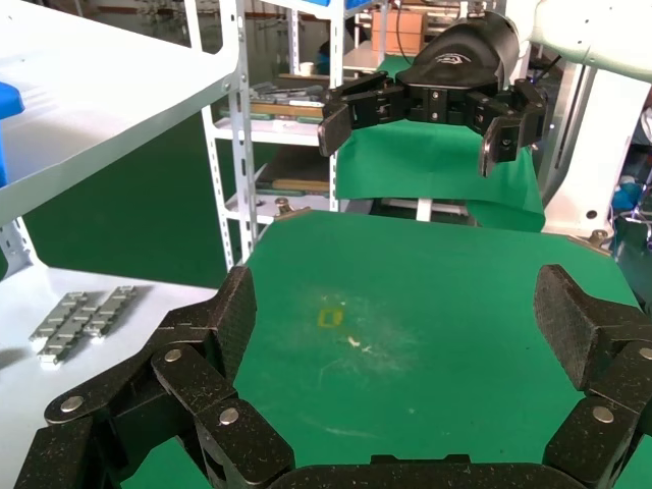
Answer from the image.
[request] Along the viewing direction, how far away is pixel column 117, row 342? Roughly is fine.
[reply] 0.68m
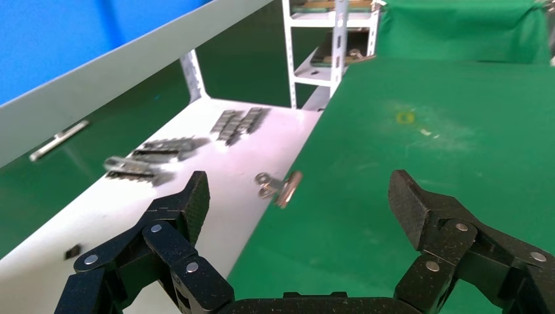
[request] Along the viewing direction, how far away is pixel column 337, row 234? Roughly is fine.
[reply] 0.37m
